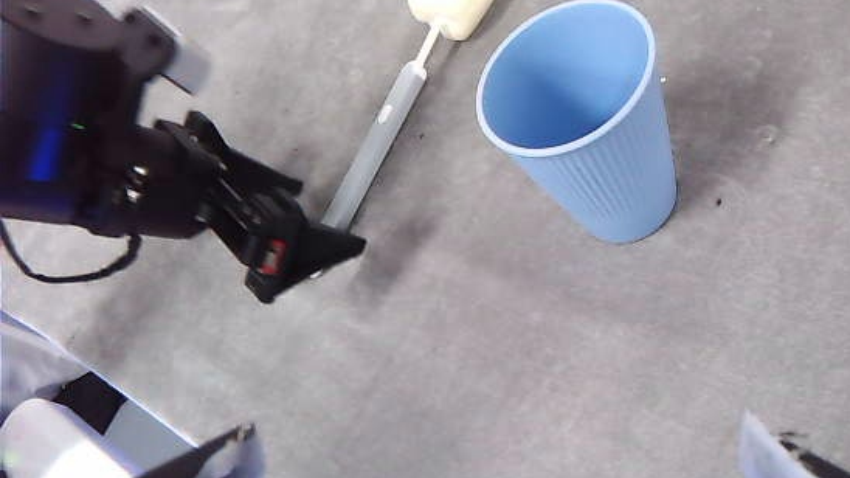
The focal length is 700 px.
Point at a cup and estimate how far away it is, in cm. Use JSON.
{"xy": [580, 117], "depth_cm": 37.5}
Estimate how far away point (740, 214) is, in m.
0.36
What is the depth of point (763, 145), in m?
0.37
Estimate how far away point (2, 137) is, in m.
0.29
